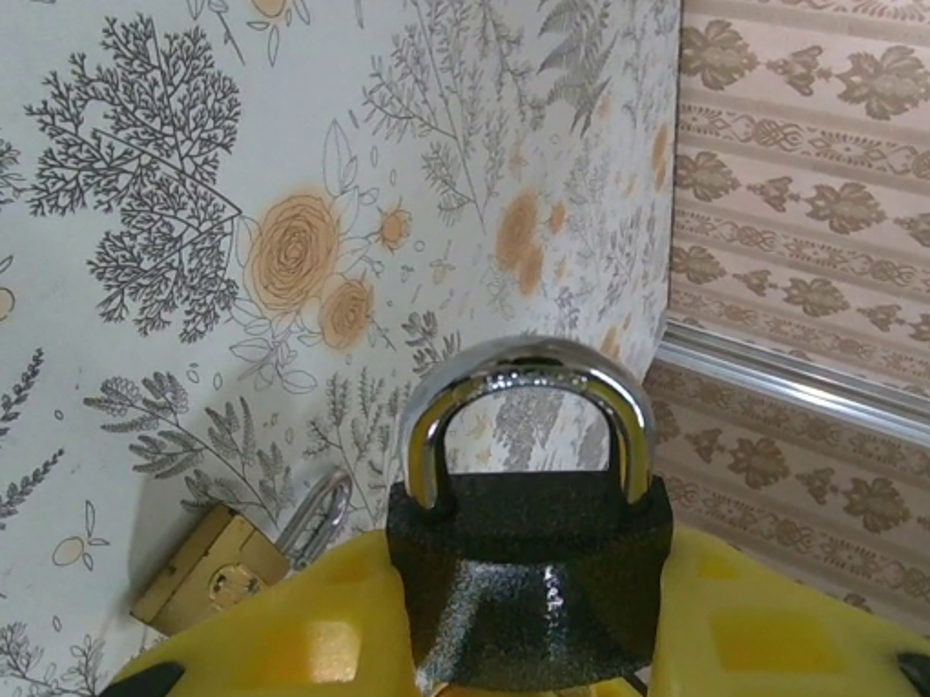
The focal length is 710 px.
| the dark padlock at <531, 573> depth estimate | 0.080 m |
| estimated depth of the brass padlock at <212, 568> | 0.217 m |
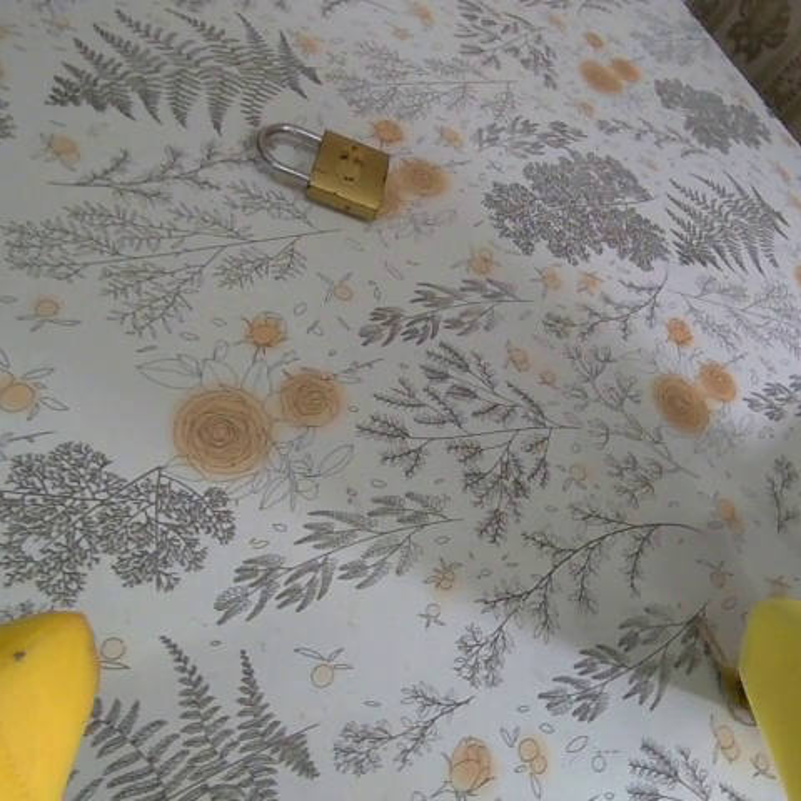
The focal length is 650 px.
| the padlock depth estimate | 0.346 m |
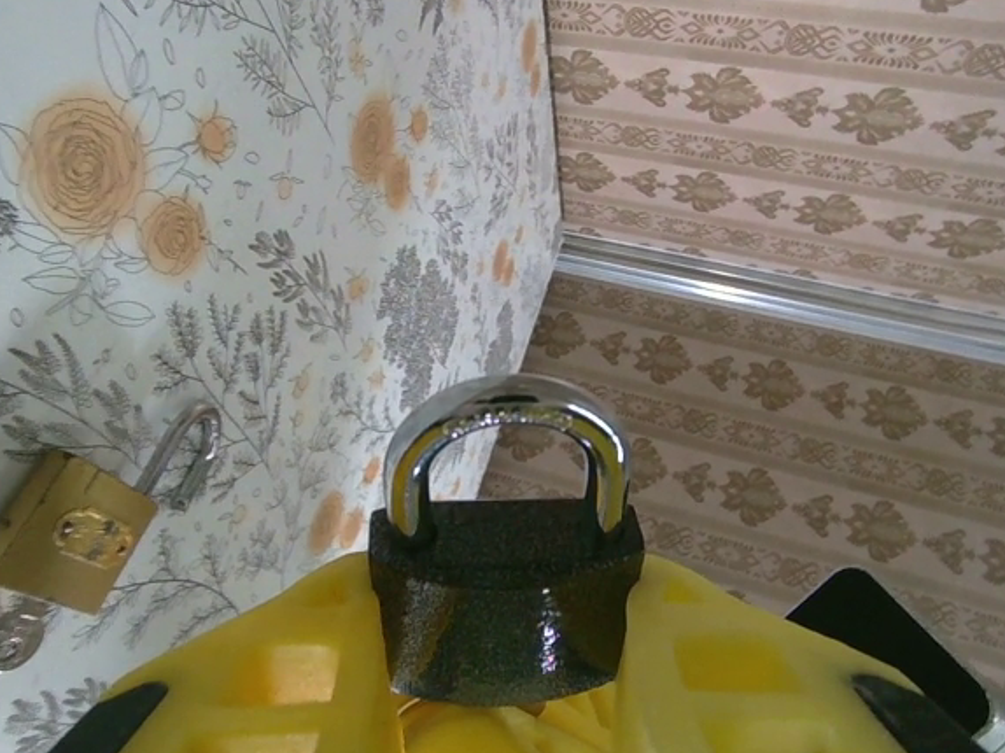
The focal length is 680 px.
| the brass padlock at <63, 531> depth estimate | 0.198 m |
